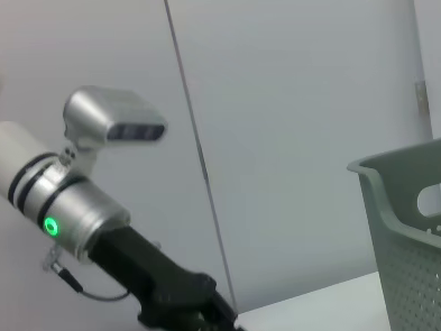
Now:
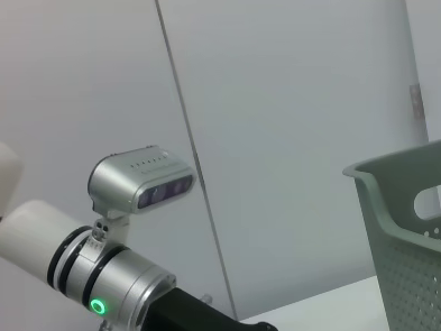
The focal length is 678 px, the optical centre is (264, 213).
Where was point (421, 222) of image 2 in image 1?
[424, 219]
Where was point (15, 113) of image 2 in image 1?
[20, 102]
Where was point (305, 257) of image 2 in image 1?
[307, 252]
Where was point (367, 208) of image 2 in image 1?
[370, 203]
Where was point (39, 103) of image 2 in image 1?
[44, 92]
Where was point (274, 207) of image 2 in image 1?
[277, 201]
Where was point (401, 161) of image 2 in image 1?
[405, 157]
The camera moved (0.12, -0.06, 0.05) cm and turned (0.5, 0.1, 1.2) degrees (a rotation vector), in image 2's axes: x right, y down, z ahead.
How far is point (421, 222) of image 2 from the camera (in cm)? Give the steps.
Match in image 1: (424, 219)
Lens distortion: small
With the camera's turn undone = (424, 219) rotated by (-0.5, -0.1, -1.2) degrees = (423, 222)
Parallax in x = 423 - 421 = 2 px, too small to triangulate
Depth ≈ 58.2 cm
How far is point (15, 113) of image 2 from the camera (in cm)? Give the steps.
Match in image 1: (20, 102)
Lens distortion: small
With the camera's turn undone = (20, 102) rotated by (-0.5, -0.1, -1.2) degrees = (17, 113)
Parallax in x = 17 - 15 = 2 px, too small to triangulate
Depth ≈ 78.1 cm
